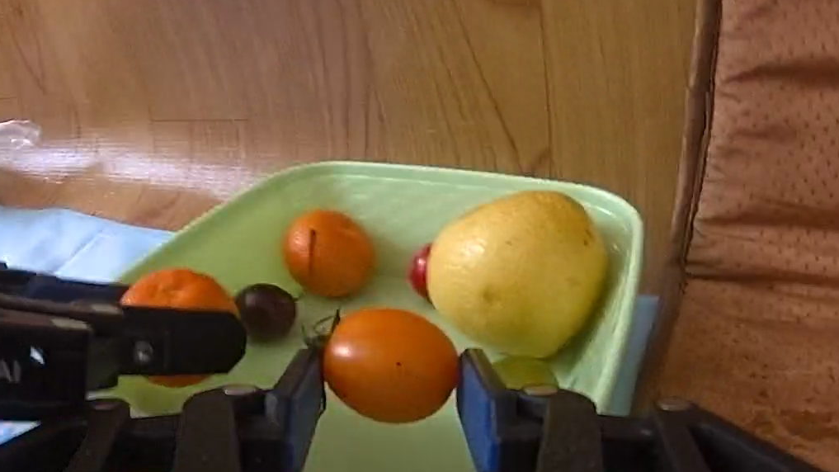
I need the 3D location of the yellow pear in the camera's coordinate frame (x right, y up, z backward). What is it in inches? 1.7, -0.7, -7.8
